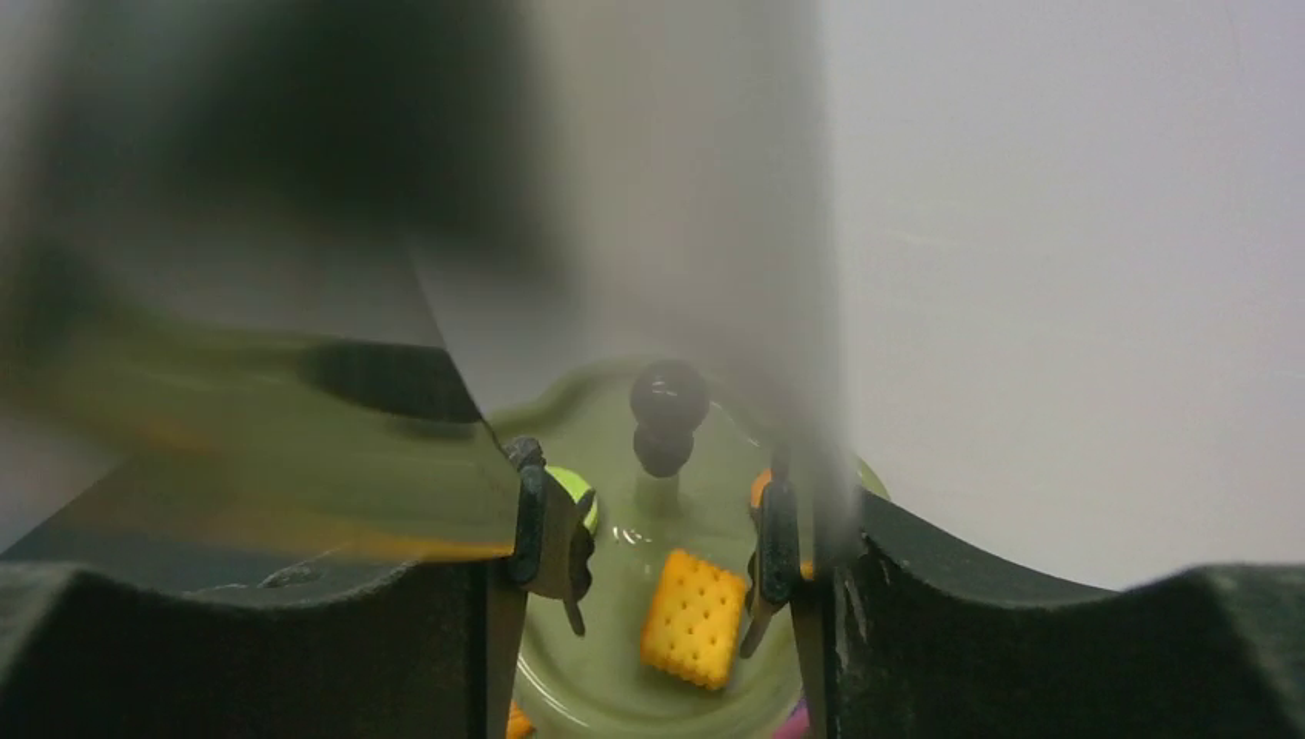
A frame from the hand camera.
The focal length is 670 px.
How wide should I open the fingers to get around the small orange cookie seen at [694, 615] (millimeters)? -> Best guess: 32 millimeters.
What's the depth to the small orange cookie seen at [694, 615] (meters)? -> Close to 0.240 meters.
